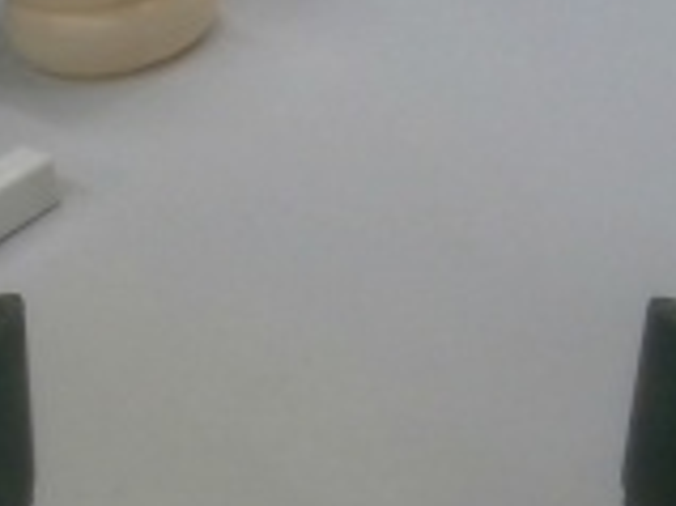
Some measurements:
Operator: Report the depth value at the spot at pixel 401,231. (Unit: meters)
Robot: 0.307 m
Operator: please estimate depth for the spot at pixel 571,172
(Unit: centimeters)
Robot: 32.8 cm
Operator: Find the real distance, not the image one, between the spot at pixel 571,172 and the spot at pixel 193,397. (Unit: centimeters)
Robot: 15.7 cm
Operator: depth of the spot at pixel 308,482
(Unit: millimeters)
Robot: 228 mm
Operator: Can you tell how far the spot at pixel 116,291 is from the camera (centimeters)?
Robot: 29.0 cm
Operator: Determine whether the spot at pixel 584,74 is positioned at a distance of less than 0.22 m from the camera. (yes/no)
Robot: no
